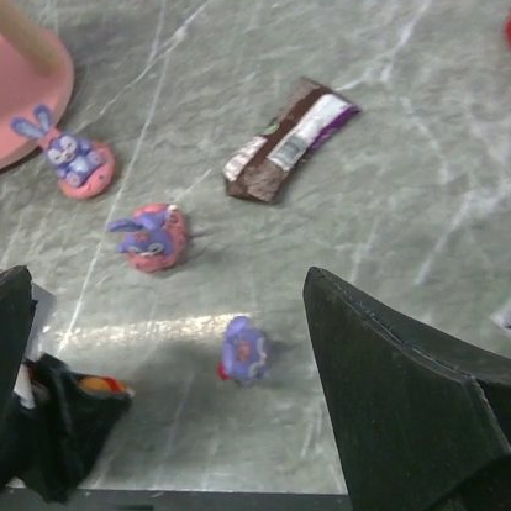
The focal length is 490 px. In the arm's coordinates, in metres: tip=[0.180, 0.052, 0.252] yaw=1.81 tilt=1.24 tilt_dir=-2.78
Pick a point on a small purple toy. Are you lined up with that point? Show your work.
Small purple toy: at (245, 348)
Going straight down, the gripper lands at: (298, 346)
Error right in the picture ≈ -0.027 m
Error up in the picture ≈ -0.006 m
Picture right, in the arm's axes = (cos(yaw), sin(yaw)) = (cos(1.81), sin(1.81)) = (-0.237, 0.972)
Picture up, in the arm's axes = (-sin(yaw), cos(yaw)) = (-0.972, -0.237)
Move = error right × picture right + error up × picture up = -0.027 × (-0.237, 0.972) + (-0.006) × (-0.972, -0.237) = (0.012, -0.025) m
Target = tip + move = (0.180, 0.052) + (0.012, -0.025) = (0.192, 0.027) m
Distance to move = √(0.012² + (-0.025)²) = 0.028 m
Lined up (within 0.02 m)? 0.028 ≥ 0.02, so no
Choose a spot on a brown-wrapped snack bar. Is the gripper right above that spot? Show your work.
Brown-wrapped snack bar: at (316, 111)
Going straight down, the gripper lands at: (298, 346)
Error right in the picture ≈ 0.033 m
Error up in the picture ≈ 0.190 m
Picture right, in the arm's axes = (cos(yaw), sin(yaw)) = (cos(1.81), sin(1.81)) = (-0.237, 0.972)
Picture up, in the arm's axes = (-sin(yaw), cos(yaw)) = (-0.972, -0.237)
Move = error right × picture right + error up × picture up = 0.033 × (-0.237, 0.972) + 0.190 × (-0.972, -0.237) = (-0.193, -0.013) m
Target = tip + move = (0.180, 0.052) + (-0.193, -0.013) = (-0.013, 0.039) m
Distance to move = √((-0.193)² + (-0.013)²) = 0.193 m
Lined up (within 0.02 m)? 0.193 ≥ 0.02, so no
